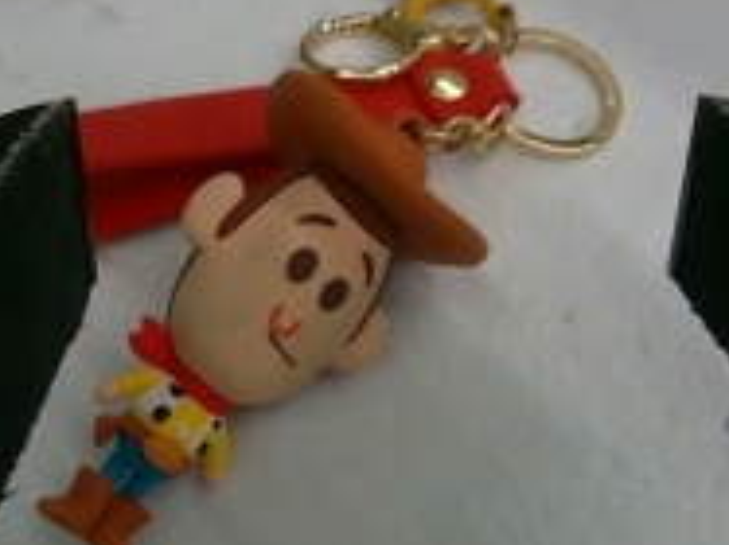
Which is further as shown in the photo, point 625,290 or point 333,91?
point 625,290

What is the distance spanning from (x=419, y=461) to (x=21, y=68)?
102mm

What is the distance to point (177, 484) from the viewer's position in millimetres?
123

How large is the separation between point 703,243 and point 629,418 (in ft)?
0.122

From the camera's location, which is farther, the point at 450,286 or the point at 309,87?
the point at 450,286

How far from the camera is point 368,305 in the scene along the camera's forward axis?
4.93 inches

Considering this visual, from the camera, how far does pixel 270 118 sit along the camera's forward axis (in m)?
0.128

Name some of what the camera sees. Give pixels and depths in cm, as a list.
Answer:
- cowboy figure keychain [278,297]: 11.5 cm

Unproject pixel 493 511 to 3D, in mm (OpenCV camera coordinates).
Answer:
(18, 34, 127)

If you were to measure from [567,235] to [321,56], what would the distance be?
0.058 meters

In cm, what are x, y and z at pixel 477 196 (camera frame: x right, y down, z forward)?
(2.0, -1.4, 15.2)

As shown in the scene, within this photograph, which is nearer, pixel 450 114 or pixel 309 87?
pixel 309 87

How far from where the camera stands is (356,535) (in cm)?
12.3

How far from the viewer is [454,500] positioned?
4.99 inches

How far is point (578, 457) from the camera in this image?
13.2 cm

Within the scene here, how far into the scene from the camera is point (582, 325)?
142 mm

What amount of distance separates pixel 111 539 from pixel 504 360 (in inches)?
2.55

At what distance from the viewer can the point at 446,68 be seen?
0.158 meters
